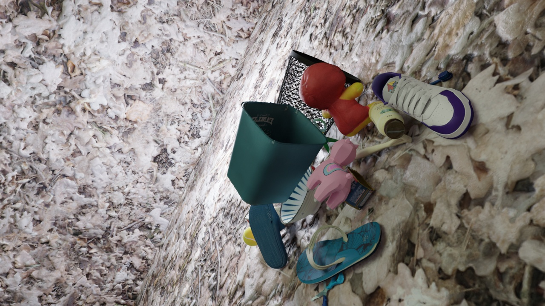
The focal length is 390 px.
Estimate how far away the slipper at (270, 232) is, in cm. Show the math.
Edges: (259, 205), (282, 268)
Real span across the line of sight ~ 19.4 cm
Span in the image = sqrt((282 - 259)**2 + (268 - 205)**2) = 67 px
Distance from the camera = focal length * real span / span in the image = 390 * 19.4 / 67 = 112.9 cm
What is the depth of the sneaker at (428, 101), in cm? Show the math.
Edges: (376, 75), (469, 128)
Real span across the line of sight ~ 21.3 cm
Span in the image = sqrt((469 - 376)**2 + (128 - 75)**2) = 107 px
Distance from the camera = focal length * real span / span in the image = 390 * 21.3 / 107 = 77.6 cm
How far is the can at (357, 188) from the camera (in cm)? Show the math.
Edges: (356, 171), (356, 209)
Real span across the line of sight ~ 8.9 cm
Span in the image = 209 - 171 = 38 px
Distance from the camera = focal length * real span / span in the image = 390 * 8.9 / 38 = 91.3 cm
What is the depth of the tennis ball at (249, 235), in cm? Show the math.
Edges: (247, 227), (254, 246)
Real span across the line of sight ~ 6.7 cm
Span in the image = sqrt((254 - 247)**2 + (246 - 227)**2) = 20 px
Distance from the camera = focal length * real span / span in the image = 390 * 6.7 / 20 = 130.7 cm
